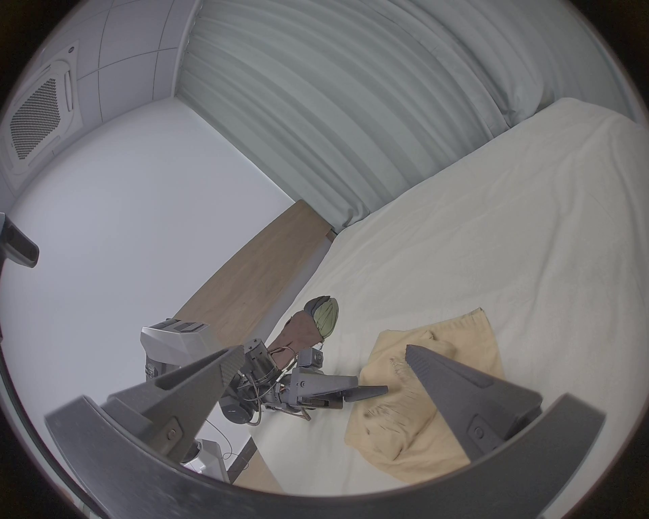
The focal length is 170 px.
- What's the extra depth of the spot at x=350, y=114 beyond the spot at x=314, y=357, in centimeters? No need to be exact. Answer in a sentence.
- The front-to-back separation from the spot at x=314, y=357 back to the spot at x=350, y=114 is 64 cm.
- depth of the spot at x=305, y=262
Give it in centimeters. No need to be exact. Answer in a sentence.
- Relative to the camera, the spot at x=305, y=262 sits at a depth of 132 cm.
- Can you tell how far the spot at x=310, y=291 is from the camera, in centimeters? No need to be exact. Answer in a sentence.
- The camera is separated from the spot at x=310, y=291 by 100 cm.
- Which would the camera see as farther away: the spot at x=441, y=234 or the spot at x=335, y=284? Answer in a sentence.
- Between the spot at x=441, y=234 and the spot at x=335, y=284, the object deeper in the scene is the spot at x=335, y=284.
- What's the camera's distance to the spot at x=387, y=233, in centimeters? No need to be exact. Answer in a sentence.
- The spot at x=387, y=233 lies at roughly 81 cm from the camera.
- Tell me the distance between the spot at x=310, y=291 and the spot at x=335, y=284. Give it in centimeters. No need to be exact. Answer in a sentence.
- As the crow flies, the spot at x=310, y=291 to the spot at x=335, y=284 is 22 cm.
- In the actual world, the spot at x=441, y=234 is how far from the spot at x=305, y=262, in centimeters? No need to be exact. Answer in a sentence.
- Going straight from the spot at x=441, y=234 to the spot at x=305, y=262 covers 99 cm.
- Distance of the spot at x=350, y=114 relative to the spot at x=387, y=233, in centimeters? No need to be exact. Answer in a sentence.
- As the crow flies, the spot at x=387, y=233 to the spot at x=350, y=114 is 80 cm.
